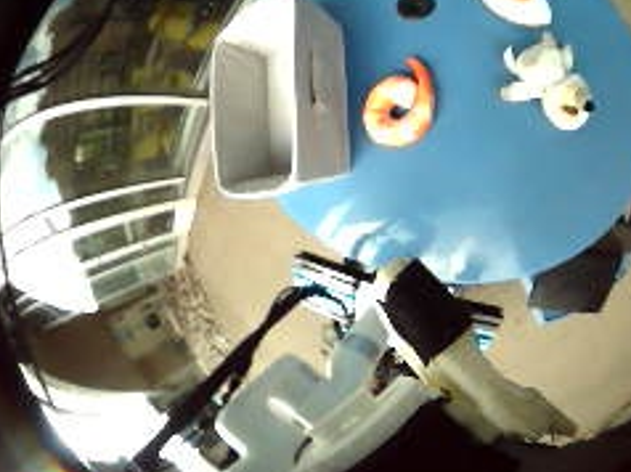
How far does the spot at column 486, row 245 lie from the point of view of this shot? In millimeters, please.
268 mm
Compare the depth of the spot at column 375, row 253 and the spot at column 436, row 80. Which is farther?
the spot at column 375, row 253
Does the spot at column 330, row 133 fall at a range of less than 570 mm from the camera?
yes
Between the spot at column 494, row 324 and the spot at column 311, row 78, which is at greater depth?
the spot at column 494, row 324
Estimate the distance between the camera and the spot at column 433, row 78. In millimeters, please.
225 mm
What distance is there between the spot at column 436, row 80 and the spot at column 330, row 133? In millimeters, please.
202 mm
